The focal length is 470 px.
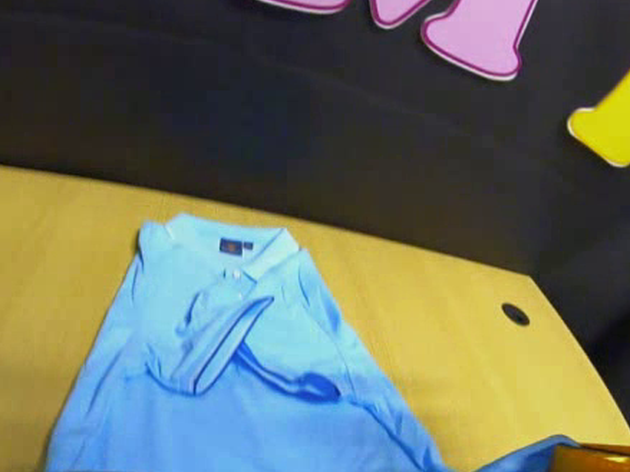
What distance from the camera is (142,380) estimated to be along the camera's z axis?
0.329 m

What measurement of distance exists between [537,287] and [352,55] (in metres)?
0.554

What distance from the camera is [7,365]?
0.957 ft

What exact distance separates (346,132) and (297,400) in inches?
13.91

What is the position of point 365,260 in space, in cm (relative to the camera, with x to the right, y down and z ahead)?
(6.8, 3.6, 62.3)

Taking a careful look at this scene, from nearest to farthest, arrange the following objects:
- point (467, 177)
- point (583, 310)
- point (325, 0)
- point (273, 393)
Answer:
point (273, 393)
point (325, 0)
point (467, 177)
point (583, 310)

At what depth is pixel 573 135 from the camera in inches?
22.82

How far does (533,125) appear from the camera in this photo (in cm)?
56.4

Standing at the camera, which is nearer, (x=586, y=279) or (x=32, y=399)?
(x=32, y=399)

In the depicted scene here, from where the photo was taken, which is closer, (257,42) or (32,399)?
(32,399)

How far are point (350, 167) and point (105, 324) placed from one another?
372 mm

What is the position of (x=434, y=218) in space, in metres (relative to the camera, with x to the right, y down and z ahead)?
(0.176, -0.032, 0.672)

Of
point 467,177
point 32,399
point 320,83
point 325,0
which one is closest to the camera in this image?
point 32,399

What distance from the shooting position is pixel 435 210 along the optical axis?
66.1cm

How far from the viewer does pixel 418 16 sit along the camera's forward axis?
44.1 cm

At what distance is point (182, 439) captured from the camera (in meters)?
0.294

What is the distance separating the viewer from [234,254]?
0.527m

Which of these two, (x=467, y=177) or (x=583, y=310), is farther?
(x=583, y=310)

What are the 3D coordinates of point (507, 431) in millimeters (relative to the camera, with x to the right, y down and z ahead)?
(211, 217, 415)

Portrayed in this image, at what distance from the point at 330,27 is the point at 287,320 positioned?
34.1 centimetres

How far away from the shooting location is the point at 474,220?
682 mm

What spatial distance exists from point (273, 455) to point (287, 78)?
419mm

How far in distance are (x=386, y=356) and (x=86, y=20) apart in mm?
499
